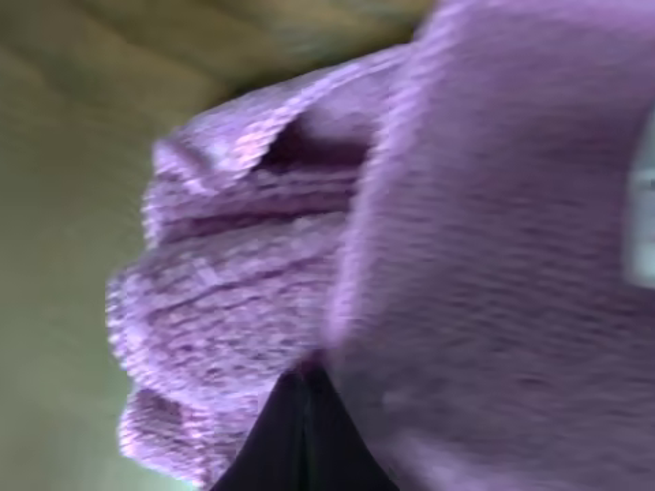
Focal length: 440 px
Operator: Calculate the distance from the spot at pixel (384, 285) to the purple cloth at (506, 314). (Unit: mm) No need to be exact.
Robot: 20 mm
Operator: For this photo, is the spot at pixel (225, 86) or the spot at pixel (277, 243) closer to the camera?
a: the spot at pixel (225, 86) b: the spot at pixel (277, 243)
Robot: b: the spot at pixel (277, 243)
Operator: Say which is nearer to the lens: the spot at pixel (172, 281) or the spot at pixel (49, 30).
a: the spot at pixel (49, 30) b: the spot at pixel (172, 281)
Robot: b: the spot at pixel (172, 281)
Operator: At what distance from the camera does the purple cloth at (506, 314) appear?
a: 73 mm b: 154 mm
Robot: a: 73 mm
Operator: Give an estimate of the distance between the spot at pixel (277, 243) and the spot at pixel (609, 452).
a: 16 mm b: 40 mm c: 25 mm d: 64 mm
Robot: d: 64 mm
